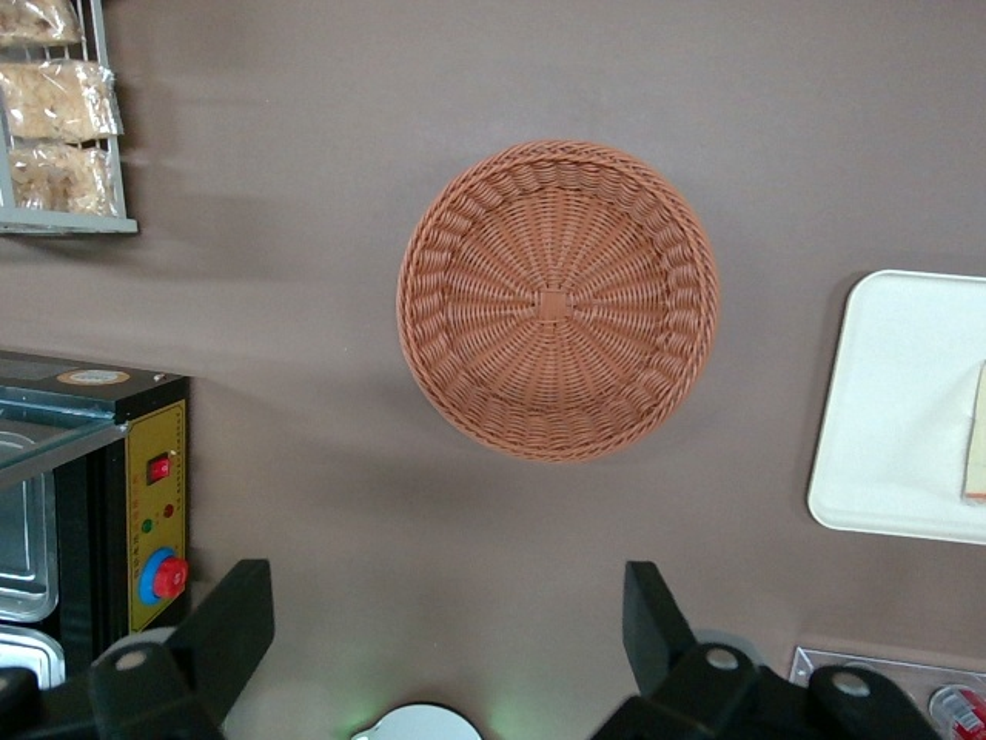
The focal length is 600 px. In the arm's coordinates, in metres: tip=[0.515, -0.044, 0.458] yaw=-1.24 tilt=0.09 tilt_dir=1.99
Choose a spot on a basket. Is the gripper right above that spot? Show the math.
Basket: pixel (558, 301)
Going straight down, the gripper lands at: (523, 353)
Offset right in the picture: about 0.035 m
Offset up in the picture: about 0.052 m
Picture right, in the arm's axes = (cos(yaw), sin(yaw)) = (cos(-1.24), sin(-1.24)) = (0.325, -0.946)
Picture up, in the arm's axes = (-sin(yaw), cos(yaw)) = (0.946, 0.325)
Move = offset right * picture right + offset up * picture up = 0.035 * (0.325, -0.946) + 0.052 * (0.946, 0.325) = (0.061, -0.016) m
New position = tip + move = (0.515, -0.044) + (0.061, -0.016) = (0.576, -0.060) m
Length of the move = sqrt(0.061^2 + (-0.016)^2) = 0.063 m
Lined up (within 0.02 m)? 0.063 >= 0.02, so no
